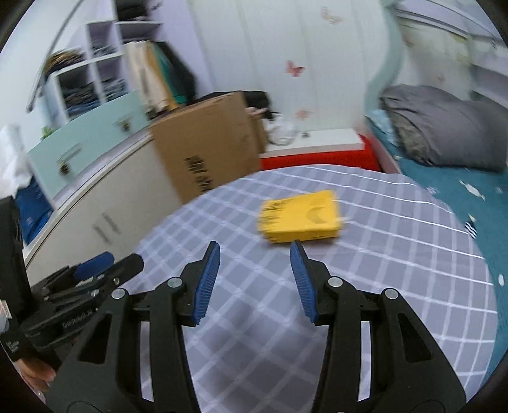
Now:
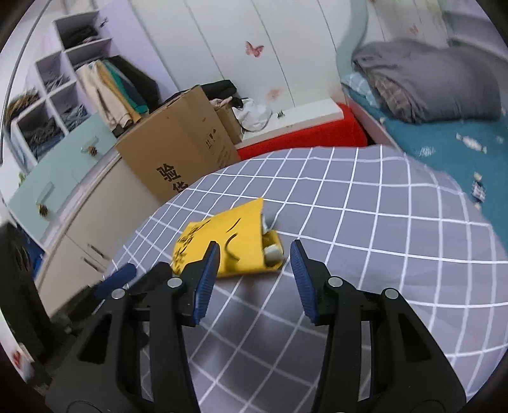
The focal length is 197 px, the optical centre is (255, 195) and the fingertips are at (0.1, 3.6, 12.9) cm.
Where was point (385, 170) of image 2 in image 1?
[400, 192]
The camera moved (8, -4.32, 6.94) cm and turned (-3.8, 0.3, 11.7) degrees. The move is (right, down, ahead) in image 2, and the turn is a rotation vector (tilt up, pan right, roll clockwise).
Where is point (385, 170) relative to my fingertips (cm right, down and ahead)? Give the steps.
Same point in image 1: (400, 192)
Lens distortion: too large to triangulate
Estimated depth: about 18.2 cm
Right of the camera: about 14.5 cm
Down from the camera: about -2.8 cm
Offset = (right, down, depth) - fingertips = (14.5, -2.8, 18.2) - (0.1, 3.6, 12.9) = (14.4, -6.4, 5.3) cm
Between the fingers? no
